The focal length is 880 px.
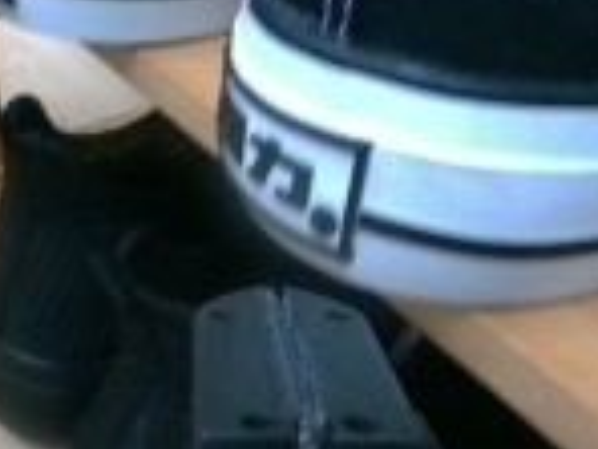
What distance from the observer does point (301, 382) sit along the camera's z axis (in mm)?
90

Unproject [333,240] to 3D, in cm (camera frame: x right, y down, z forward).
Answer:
(0.4, 0.2, 11.3)

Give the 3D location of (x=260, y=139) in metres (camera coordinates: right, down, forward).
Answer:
(-0.006, -0.012, 0.131)

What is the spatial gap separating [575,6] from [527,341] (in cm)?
4.4

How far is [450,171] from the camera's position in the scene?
0.120 meters

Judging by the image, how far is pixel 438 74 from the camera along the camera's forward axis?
12.0cm

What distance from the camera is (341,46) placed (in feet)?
0.408

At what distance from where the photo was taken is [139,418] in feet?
0.796

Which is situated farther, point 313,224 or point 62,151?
point 62,151

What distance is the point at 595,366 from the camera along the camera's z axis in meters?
0.122

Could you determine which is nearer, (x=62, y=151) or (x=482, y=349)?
(x=482, y=349)

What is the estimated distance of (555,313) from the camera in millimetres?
130

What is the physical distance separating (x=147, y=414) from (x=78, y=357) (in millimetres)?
64

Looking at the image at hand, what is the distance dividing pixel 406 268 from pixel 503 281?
0.55 inches

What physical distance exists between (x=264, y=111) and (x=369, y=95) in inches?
0.63

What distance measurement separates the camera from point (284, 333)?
10.6cm

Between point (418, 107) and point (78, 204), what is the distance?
17.6cm

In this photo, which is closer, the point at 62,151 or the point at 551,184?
the point at 551,184

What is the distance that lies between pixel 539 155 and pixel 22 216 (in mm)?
205

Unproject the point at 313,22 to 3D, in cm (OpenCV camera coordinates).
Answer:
(0.1, -2.8, 12.8)

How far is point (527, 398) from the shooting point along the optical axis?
0.124 metres
